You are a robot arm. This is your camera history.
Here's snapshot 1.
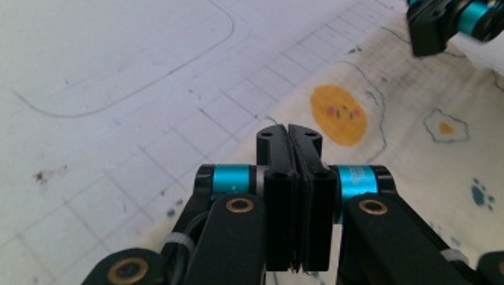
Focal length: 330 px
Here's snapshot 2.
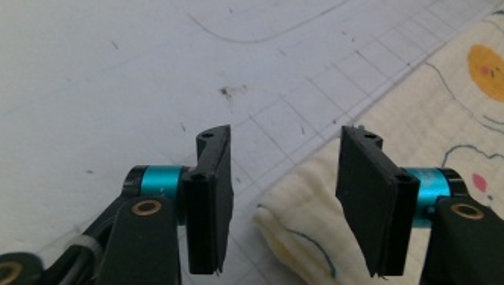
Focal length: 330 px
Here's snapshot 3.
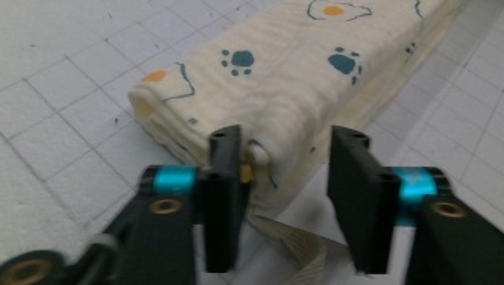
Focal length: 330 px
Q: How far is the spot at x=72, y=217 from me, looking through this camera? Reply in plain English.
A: Estimated at 11.2 cm.
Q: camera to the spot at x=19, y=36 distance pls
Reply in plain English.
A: Looks like 15.2 cm.
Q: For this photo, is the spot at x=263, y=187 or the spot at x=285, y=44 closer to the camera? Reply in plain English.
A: That's the spot at x=263, y=187.
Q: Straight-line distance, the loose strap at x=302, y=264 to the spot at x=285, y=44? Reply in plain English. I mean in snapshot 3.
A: Just about 8.1 cm.
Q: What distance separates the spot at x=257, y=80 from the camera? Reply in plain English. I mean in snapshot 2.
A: 15.8 cm, roughly.
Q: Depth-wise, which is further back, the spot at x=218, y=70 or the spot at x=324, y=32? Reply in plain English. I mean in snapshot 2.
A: The spot at x=324, y=32, I'd say.
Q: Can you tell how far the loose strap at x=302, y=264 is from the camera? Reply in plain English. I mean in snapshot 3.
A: The camera is 11.5 cm from the loose strap at x=302, y=264.
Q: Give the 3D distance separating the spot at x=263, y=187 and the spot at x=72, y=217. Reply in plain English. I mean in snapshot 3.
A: Roughly 6.8 cm.
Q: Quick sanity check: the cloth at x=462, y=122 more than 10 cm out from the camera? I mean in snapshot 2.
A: Yes.
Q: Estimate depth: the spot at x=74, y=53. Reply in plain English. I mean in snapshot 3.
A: I'd estimate 15.1 cm.
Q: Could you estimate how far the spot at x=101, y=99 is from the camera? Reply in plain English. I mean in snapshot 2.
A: About 13.8 cm from the camera.
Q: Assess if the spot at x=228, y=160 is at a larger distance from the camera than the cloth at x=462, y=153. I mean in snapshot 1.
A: No.
